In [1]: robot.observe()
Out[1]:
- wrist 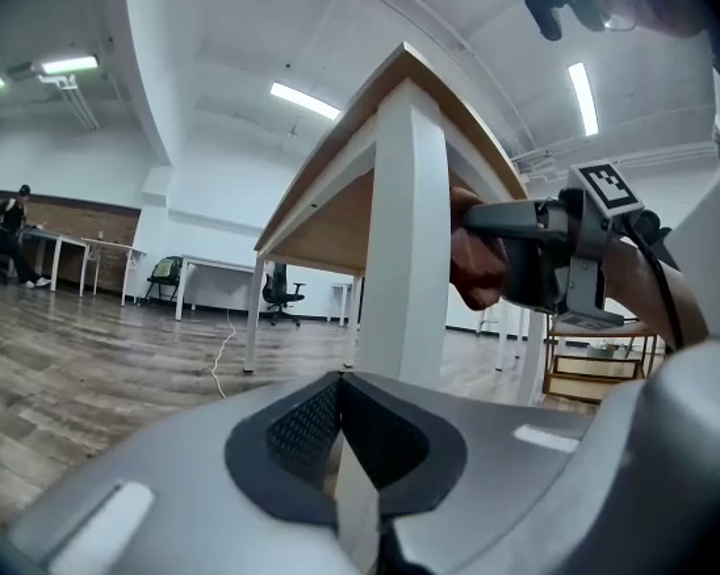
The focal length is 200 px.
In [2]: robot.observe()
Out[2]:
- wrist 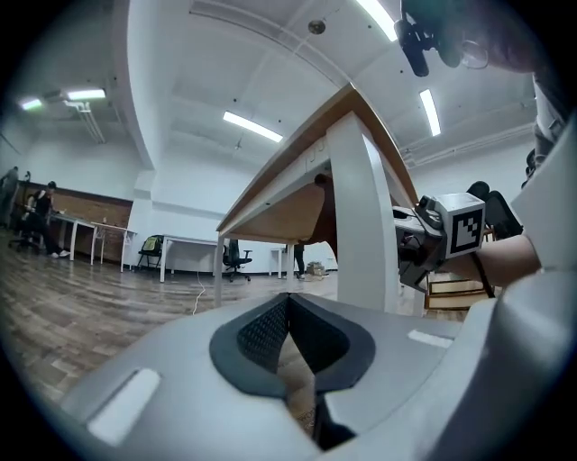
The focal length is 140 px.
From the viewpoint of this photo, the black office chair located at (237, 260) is 2.6 m away.
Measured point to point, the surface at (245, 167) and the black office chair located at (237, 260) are 2.5 m apart.
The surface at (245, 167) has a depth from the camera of 3.5 m.
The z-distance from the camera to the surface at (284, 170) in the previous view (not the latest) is 3.0 m.
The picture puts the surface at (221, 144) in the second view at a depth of 2.8 m.
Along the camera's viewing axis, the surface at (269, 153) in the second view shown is 3.5 m out.
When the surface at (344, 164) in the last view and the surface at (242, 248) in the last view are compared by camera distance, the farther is the surface at (242, 248) in the last view.
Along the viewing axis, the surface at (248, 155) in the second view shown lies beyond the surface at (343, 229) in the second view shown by 3.1 m.
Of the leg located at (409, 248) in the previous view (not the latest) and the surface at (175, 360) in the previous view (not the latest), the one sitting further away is the surface at (175, 360) in the previous view (not the latest).
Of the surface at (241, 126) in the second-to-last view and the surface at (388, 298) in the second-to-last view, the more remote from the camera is the surface at (241, 126) in the second-to-last view.
